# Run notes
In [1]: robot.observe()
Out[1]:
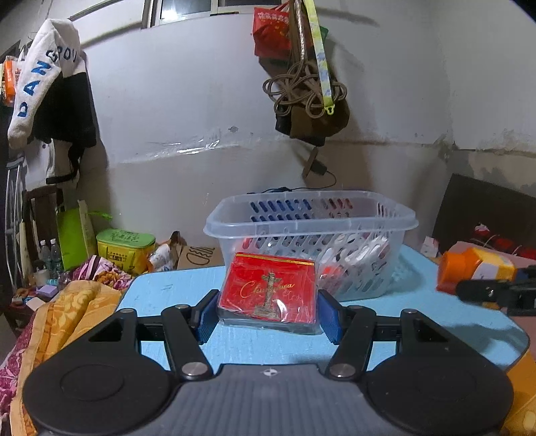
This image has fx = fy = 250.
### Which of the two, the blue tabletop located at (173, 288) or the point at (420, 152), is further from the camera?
the point at (420, 152)

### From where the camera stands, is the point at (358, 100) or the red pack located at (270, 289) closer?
the red pack located at (270, 289)

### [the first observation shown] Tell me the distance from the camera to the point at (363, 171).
around 1.081 metres

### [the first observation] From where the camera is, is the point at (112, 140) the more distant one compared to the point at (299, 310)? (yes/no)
yes

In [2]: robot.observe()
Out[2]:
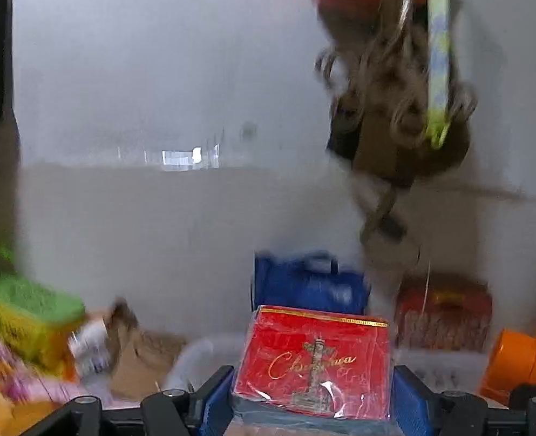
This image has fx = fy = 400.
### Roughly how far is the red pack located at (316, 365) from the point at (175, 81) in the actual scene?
around 0.885 metres

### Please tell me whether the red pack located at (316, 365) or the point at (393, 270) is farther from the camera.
the point at (393, 270)

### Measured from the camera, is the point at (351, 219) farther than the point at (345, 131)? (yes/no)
yes

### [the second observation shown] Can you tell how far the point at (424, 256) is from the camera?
around 0.952 metres

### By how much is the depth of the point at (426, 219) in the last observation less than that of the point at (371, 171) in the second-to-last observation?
0.147 metres

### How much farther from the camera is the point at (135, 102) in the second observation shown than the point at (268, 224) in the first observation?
0.624 metres

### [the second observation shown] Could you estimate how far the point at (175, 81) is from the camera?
around 0.896 metres

